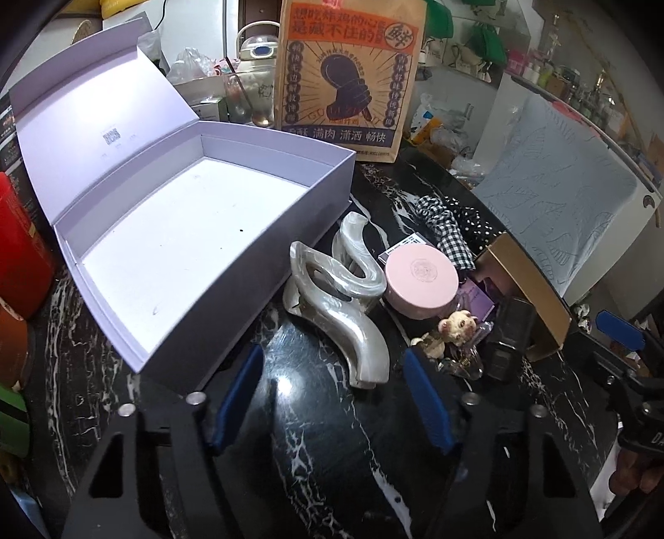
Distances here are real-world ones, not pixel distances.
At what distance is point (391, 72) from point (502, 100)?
1.51 meters

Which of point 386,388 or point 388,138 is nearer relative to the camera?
point 386,388

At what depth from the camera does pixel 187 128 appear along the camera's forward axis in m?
0.24

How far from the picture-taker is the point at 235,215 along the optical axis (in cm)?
22.0

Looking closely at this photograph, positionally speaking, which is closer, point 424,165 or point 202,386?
point 202,386

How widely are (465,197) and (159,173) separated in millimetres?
384

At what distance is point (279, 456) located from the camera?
0.12 metres

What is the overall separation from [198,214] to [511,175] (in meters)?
0.80

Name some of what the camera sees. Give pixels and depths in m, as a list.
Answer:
- black marble table [332,456]: 0.119 m
- pink round tin [418,286]: 0.147 m
- brown paper bag [349,75]: 0.206 m

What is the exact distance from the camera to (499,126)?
3.542 ft

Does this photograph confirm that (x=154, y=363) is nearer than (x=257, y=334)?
Yes

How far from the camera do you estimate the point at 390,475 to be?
113 mm

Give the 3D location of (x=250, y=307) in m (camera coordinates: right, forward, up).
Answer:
(-0.050, 0.153, -0.017)

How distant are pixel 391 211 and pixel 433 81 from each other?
7.038ft

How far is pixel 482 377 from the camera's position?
151 millimetres

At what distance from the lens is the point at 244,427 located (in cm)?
12.4

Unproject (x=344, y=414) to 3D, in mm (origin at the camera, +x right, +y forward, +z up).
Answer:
(8, 135, -79)

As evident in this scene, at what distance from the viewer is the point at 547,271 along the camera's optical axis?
530 millimetres
